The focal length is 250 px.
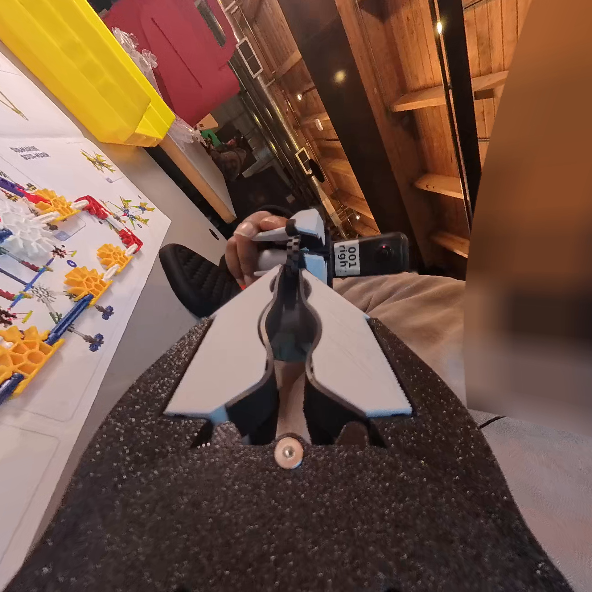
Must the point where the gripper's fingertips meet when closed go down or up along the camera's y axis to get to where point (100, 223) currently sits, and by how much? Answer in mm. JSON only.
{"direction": "up", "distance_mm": 57}

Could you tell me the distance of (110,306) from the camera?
193 millimetres

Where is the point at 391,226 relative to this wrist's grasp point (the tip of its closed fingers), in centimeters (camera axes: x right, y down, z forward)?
(178.5, -127.6, 447.8)

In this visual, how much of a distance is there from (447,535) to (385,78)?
4.698 m

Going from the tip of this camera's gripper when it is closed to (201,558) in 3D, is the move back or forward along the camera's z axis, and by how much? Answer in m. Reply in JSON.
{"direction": "back", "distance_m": 0.114}

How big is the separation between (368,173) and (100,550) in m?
4.808

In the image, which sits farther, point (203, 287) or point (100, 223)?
point (203, 287)

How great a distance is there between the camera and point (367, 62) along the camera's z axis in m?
3.280

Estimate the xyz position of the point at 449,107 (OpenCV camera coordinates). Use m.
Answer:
(1.617, -1.988, 2.619)

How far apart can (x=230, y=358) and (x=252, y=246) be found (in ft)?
0.559

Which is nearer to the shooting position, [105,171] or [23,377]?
[23,377]

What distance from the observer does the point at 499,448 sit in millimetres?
190

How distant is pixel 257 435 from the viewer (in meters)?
0.212

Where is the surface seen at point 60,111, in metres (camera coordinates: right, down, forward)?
(-0.303, -0.237, 0.319)

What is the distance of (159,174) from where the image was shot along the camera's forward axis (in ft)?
1.756

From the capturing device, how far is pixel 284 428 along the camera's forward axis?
0.238 metres

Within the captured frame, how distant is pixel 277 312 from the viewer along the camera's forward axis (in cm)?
10.5

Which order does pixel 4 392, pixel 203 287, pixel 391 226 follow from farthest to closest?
pixel 391 226
pixel 203 287
pixel 4 392

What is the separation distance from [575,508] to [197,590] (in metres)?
0.246

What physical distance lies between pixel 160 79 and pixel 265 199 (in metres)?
0.616

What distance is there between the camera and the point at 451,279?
1.186 feet

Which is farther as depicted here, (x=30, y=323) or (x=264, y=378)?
(x=30, y=323)

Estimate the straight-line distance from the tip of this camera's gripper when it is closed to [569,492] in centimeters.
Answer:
23.2

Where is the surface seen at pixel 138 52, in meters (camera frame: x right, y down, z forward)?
(-0.308, -0.477, 0.487)

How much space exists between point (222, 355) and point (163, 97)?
1083 millimetres

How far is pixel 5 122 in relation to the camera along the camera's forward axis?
22.0 cm

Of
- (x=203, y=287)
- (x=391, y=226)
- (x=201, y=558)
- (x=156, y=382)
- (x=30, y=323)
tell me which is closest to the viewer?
(x=201, y=558)
